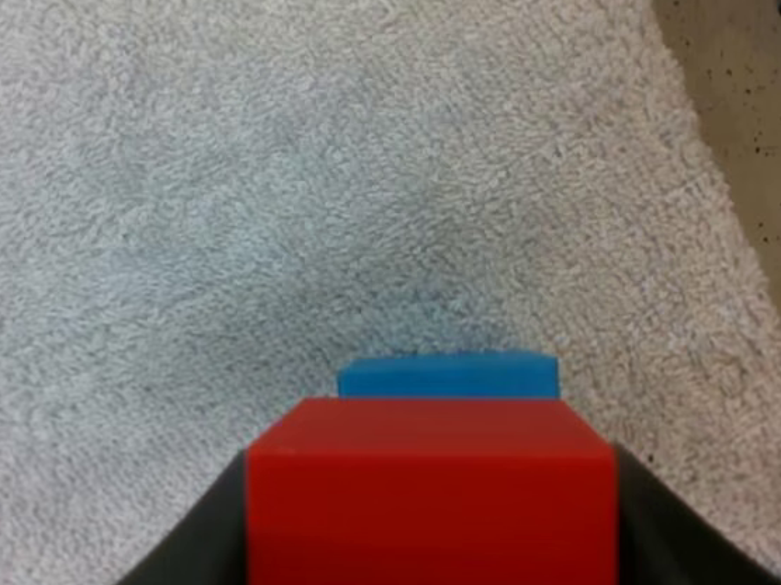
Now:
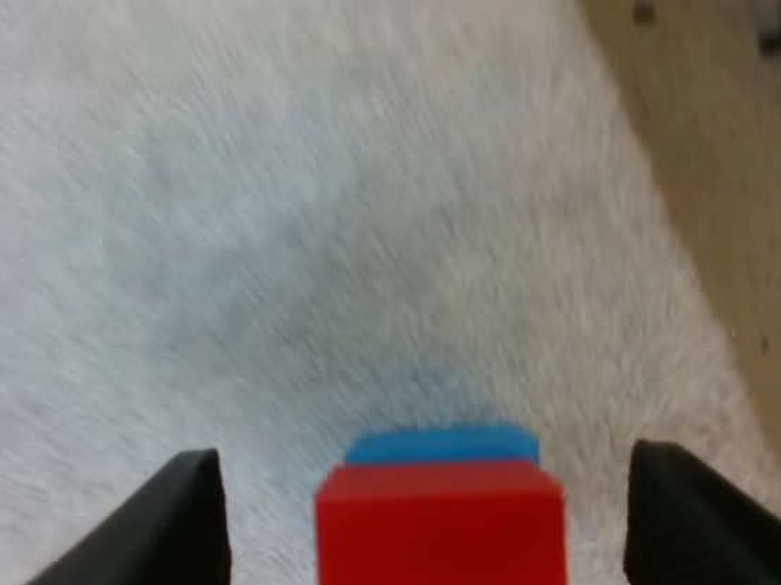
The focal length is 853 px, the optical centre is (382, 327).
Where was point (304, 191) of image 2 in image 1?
[298, 87]
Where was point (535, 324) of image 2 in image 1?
[550, 243]
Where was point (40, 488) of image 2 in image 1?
[1, 407]
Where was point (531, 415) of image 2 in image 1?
[542, 343]
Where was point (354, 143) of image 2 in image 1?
[356, 35]
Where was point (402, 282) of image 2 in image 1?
[404, 192]
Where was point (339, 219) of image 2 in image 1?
[336, 120]
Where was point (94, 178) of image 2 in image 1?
[68, 66]
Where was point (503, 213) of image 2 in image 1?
[518, 119]
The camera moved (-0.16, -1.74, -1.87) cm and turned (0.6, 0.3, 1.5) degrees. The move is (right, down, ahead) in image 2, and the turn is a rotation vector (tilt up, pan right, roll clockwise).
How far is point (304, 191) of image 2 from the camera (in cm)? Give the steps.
Match in image 1: (298, 87)
Lens distortion: small
Corrected for the turn = (298, 87) rotated by (-0.6, -0.3, -1.5) degrees = (288, 99)
Disparity in y = 99 - 191 = -92 px
Pixels from centre = 99 - 327 = -228 px
Depth = (focal length * move down - pixels from centre * move ahead) / disparity = (853 * (-1.74) - (-228) * (-1.87)) / (-92) = (-1484.22 - 426.36) / (-92) = -1910.58 / (-92) = 20.8 cm
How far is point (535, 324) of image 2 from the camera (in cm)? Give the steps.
Match in image 1: (550, 243)
Lens distortion: small
Corrected for the turn = (550, 243) rotated by (-0.6, -0.3, -1.5) degrees = (543, 248)
Disparity in y = 248 - 324 = -76 px
Pixels from centre = 248 - 327 = -79 px
Depth = (focal length * move down - pixels from centre * move ahead) / disparity = (853 * (-1.74) - (-79) * (-1.87)) / (-76) = (-1484.22 - 147.73) / (-76) = -1631.95 / (-76) = 21.5 cm
